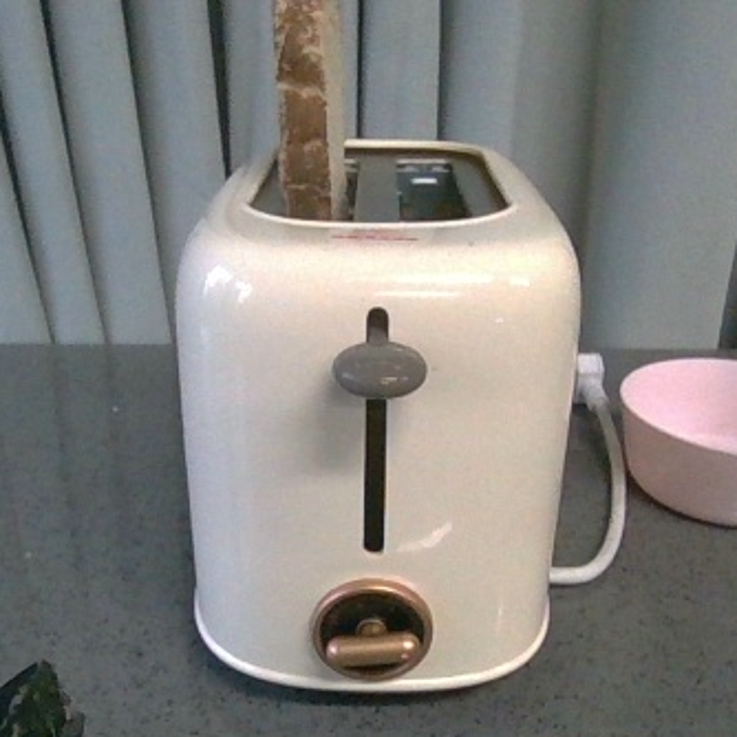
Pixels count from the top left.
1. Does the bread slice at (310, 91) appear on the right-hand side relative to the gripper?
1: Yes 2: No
2
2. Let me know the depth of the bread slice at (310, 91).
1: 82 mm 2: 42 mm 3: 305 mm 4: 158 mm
3
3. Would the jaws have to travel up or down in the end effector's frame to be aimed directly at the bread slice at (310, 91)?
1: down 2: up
2
